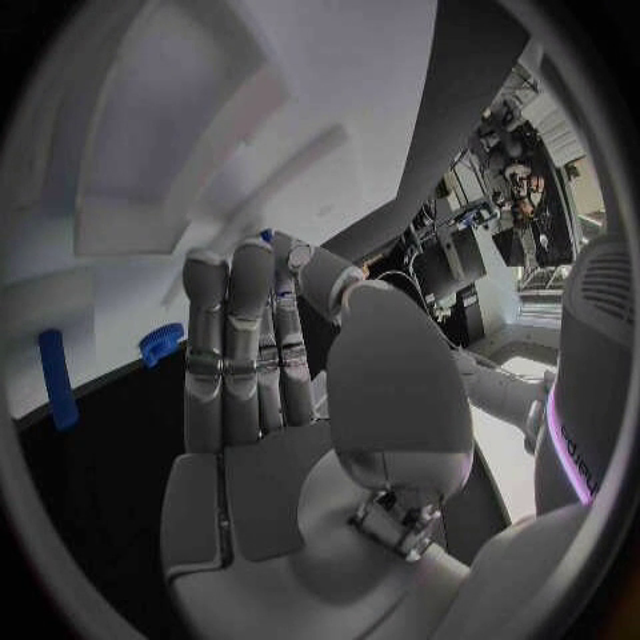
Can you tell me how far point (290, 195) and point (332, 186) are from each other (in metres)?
0.036

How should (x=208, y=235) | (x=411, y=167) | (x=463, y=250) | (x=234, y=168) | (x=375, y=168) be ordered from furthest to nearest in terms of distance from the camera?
1. (x=463, y=250)
2. (x=411, y=167)
3. (x=375, y=168)
4. (x=208, y=235)
5. (x=234, y=168)

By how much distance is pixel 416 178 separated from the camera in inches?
6.75

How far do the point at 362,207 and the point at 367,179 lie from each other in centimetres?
5.7

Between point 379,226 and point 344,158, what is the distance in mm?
259

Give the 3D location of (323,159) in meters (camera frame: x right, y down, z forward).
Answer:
(0.005, -0.073, 0.086)

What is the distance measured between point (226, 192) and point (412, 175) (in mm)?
196

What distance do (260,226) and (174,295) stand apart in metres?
0.092

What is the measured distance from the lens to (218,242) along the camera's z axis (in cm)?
10.5

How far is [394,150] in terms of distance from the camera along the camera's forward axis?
0.101m

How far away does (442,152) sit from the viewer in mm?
128

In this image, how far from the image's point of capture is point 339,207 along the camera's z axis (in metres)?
0.156

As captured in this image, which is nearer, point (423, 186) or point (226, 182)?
point (226, 182)

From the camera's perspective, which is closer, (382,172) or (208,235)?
(208,235)

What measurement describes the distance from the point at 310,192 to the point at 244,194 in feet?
0.159

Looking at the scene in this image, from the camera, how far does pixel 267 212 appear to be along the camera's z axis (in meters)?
0.107

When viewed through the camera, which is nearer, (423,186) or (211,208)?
(211,208)

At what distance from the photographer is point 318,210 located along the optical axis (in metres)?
0.140

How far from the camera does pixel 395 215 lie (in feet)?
0.966

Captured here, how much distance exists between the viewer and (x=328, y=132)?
0.070 metres

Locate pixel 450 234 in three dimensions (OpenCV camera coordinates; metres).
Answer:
(0.940, -0.476, 0.986)

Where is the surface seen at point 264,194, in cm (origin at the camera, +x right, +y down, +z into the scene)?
(-2.8, -5.7, 9.0)

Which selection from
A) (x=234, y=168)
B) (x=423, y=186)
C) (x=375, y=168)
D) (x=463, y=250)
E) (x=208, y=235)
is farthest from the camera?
(x=463, y=250)
